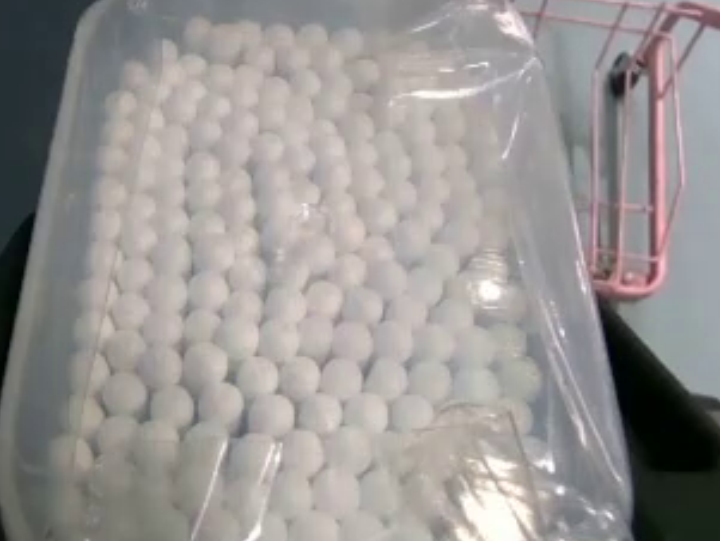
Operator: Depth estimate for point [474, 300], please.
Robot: 98mm.
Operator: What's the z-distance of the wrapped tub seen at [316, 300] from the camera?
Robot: 93mm.
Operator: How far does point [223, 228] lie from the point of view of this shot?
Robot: 96mm.
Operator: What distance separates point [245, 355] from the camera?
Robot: 90mm.
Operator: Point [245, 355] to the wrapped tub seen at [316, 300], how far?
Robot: 11mm.
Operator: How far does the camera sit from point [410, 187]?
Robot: 103mm.
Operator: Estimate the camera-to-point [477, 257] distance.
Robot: 101mm.
